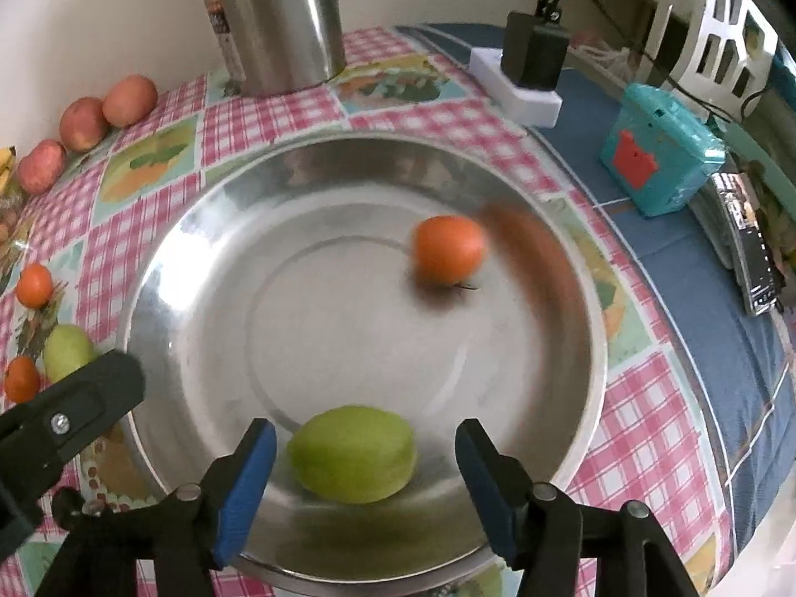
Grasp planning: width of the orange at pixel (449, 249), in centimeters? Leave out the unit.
3.8
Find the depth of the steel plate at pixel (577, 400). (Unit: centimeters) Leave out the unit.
12.0
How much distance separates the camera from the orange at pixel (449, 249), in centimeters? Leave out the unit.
15.2
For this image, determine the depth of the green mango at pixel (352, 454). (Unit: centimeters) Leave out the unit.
11.7
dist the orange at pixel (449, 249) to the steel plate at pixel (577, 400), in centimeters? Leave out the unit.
8.9
